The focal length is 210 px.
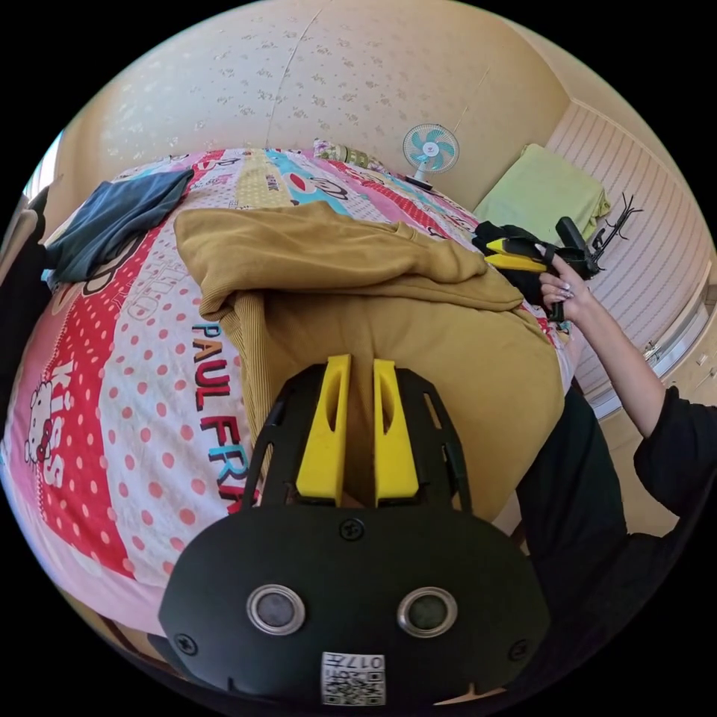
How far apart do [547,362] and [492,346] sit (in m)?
0.154

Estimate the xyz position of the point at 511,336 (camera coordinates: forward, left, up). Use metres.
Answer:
(0.285, -0.236, 0.047)

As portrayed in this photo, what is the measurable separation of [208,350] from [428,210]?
0.912 meters

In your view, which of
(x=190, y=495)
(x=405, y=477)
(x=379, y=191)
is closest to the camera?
(x=405, y=477)

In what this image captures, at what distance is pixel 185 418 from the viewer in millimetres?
111

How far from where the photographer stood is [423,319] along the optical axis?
9.41 inches

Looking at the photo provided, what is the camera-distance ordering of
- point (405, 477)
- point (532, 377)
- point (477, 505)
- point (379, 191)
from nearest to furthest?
point (405, 477) → point (477, 505) → point (532, 377) → point (379, 191)

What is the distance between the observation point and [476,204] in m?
1.907

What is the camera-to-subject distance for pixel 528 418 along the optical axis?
0.207m

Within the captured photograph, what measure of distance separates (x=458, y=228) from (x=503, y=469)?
0.951m

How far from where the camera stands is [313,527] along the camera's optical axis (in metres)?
0.046

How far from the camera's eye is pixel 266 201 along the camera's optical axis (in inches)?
13.23

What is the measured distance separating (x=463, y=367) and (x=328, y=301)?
0.524ft

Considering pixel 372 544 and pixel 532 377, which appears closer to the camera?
pixel 372 544

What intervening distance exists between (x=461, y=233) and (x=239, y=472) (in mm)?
977

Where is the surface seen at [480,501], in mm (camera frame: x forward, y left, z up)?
(150, -107, -123)

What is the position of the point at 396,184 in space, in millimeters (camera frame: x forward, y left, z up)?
(998, -212, 1103)

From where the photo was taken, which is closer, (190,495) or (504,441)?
(190,495)

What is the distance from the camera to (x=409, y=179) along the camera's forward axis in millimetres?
1250

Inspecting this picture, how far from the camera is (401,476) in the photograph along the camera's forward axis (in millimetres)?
66

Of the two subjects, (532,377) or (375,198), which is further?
(375,198)

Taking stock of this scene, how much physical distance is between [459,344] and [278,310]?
200mm

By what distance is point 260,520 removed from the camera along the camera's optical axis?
0.151ft
